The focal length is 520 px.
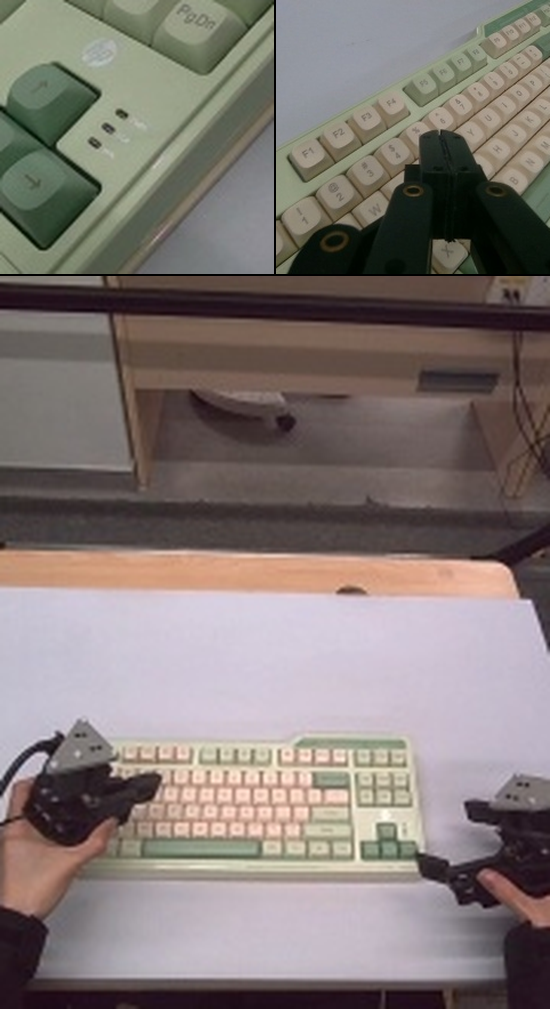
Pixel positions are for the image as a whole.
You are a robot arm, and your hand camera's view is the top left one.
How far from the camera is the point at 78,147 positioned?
4.88 inches

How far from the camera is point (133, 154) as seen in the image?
120 mm

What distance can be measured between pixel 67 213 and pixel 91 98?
0.032m

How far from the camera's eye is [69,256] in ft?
0.367

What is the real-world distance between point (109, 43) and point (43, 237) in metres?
0.056

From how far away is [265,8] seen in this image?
0.133 m

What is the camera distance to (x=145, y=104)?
127 mm

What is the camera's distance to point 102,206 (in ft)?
0.379

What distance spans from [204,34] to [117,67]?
24mm

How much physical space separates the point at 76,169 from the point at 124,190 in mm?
14

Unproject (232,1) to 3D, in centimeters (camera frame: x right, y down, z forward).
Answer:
(2.4, -3.4, 13.1)

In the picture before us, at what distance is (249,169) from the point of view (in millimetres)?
139

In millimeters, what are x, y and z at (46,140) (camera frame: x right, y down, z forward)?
(-23, 1, 127)

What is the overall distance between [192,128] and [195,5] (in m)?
0.032

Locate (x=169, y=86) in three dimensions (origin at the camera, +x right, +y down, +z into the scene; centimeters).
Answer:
(0.8, -1.3, 12.8)

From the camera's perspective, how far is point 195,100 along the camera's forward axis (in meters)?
0.124

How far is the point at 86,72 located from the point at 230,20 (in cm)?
3.9

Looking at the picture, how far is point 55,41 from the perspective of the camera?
14.5cm
